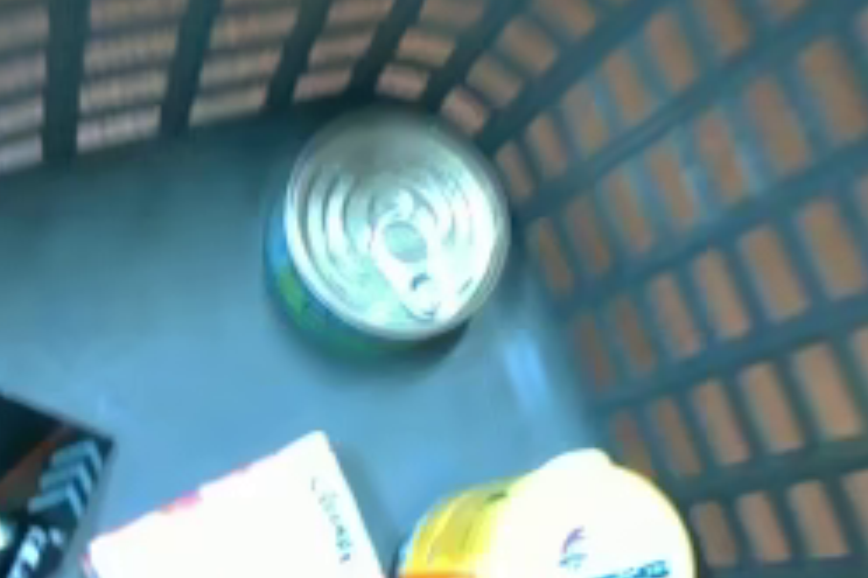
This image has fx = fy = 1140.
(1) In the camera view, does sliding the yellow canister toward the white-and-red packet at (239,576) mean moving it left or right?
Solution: left
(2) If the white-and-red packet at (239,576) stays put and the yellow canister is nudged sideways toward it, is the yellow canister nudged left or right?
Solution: left
